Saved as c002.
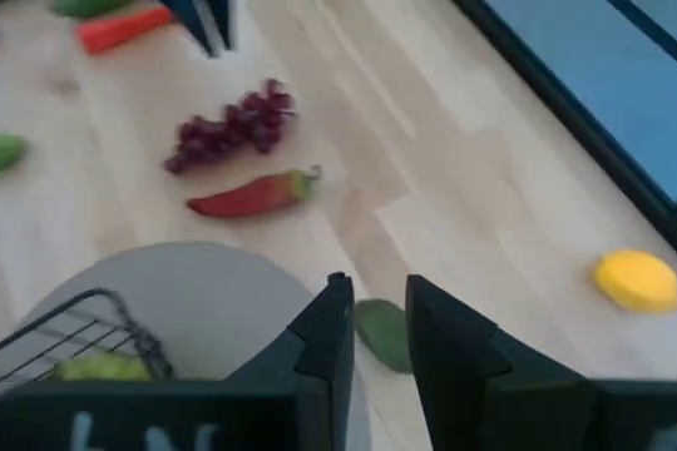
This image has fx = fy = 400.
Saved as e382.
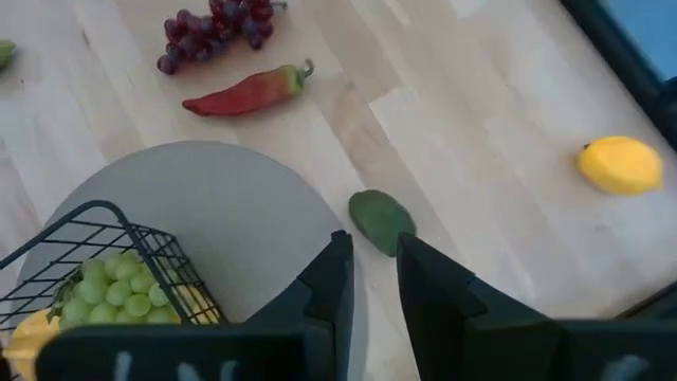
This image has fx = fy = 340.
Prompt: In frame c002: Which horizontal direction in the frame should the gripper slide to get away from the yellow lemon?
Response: left

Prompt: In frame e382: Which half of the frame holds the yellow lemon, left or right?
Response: right

